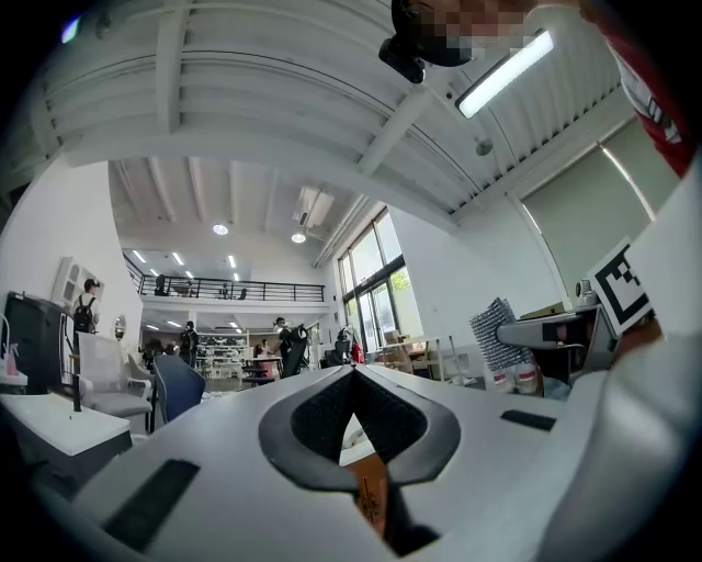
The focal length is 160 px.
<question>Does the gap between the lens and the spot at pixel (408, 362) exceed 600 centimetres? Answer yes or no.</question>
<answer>No</answer>
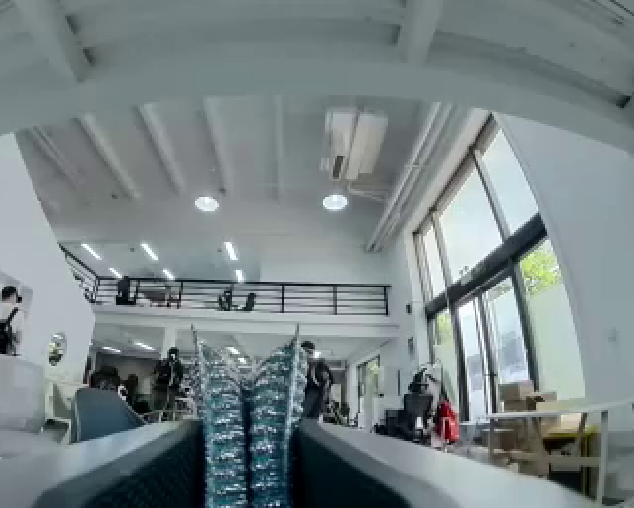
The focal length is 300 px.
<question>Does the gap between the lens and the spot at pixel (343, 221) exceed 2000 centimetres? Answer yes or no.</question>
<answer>No</answer>
